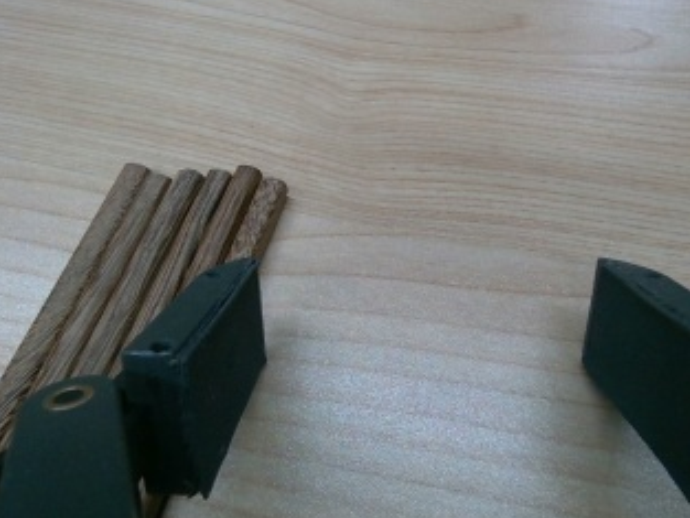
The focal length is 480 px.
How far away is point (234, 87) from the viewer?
0.151 m

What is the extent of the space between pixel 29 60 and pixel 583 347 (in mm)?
187

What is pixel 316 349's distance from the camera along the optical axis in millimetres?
107

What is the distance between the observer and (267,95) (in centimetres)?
14.8

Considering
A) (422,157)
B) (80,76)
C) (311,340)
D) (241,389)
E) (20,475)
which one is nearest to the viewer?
(20,475)

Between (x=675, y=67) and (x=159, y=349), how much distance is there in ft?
0.551

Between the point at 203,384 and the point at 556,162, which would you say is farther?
the point at 556,162

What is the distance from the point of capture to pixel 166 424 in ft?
0.215

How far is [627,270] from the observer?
0.260ft

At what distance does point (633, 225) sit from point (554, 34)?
77 millimetres

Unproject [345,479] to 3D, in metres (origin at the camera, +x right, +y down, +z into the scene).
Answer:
(0.000, 0.043, 0.094)

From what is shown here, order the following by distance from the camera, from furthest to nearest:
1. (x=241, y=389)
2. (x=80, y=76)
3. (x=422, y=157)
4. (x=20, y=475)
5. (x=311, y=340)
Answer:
(x=80, y=76) → (x=422, y=157) → (x=311, y=340) → (x=241, y=389) → (x=20, y=475)

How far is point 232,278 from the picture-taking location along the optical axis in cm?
8.4

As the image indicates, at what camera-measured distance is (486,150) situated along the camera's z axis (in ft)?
0.431

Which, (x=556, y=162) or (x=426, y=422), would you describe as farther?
(x=556, y=162)

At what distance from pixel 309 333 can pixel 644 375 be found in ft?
0.218

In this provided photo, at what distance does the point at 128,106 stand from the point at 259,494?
11.8 centimetres

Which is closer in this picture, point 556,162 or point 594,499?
point 594,499

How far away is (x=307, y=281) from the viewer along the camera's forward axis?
0.378 feet

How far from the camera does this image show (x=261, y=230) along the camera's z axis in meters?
0.117

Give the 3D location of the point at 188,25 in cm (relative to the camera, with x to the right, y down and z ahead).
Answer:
(-5.3, -8.0, 16.8)

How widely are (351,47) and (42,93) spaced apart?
3.83 inches

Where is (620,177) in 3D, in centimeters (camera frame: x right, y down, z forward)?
(7.5, -2.2, 12.4)
